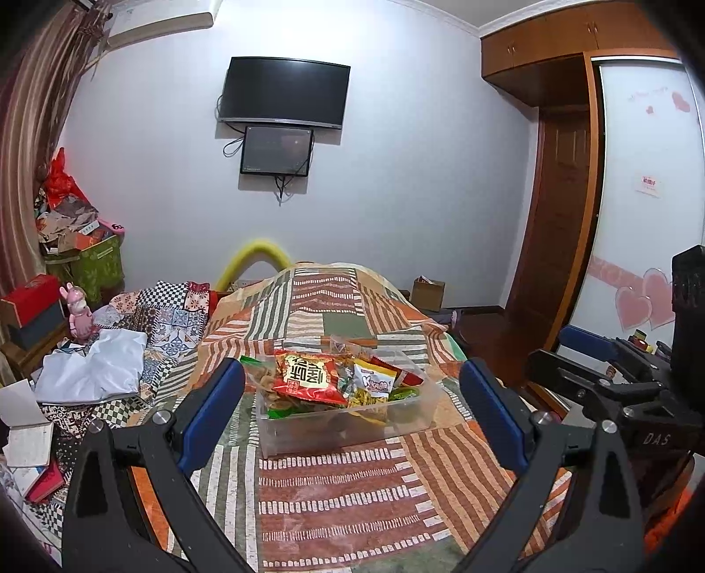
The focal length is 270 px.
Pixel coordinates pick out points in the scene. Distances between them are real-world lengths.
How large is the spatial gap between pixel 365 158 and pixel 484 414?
5.604 ft

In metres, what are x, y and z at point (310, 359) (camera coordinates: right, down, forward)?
(-0.056, 0.099, 0.345)

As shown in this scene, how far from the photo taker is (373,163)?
5.236 ft

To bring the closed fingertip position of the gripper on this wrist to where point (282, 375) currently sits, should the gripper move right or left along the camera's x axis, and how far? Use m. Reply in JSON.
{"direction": "left", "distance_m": 0.083}

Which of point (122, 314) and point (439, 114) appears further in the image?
point (439, 114)

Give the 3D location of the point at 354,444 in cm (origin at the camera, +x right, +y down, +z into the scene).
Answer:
(0.1, 22.3, 33.1)

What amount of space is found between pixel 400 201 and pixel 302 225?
0.667 meters

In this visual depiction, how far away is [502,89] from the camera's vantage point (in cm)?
157.8

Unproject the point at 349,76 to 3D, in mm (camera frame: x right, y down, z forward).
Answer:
(-22, -1305, 1337)

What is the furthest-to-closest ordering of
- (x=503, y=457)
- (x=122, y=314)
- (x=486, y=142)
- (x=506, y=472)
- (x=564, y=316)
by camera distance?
(x=486, y=142) > (x=564, y=316) > (x=122, y=314) > (x=506, y=472) > (x=503, y=457)

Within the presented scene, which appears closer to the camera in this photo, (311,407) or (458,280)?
(311,407)

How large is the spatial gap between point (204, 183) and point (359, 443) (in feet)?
5.234

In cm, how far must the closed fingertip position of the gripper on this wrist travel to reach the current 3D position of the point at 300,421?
21.3

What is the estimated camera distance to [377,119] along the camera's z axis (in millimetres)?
1492

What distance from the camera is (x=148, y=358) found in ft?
2.054

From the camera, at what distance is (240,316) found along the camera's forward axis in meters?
0.676

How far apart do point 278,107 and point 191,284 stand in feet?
3.505

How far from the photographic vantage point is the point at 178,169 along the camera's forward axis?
4.188 feet

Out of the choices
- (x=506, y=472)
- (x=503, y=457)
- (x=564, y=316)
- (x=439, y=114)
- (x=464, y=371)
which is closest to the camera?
(x=503, y=457)

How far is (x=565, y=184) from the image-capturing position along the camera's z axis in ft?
5.119

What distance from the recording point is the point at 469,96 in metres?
1.559

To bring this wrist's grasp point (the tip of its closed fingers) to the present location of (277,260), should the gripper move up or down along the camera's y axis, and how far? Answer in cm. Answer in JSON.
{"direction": "up", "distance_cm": 18.3}

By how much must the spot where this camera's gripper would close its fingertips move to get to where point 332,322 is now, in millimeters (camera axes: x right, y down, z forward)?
(-49, 58, 520)

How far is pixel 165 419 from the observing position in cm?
6.4

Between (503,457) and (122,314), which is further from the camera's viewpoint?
(122,314)

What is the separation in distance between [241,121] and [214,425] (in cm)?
161.9

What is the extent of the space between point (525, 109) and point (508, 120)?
0.314m
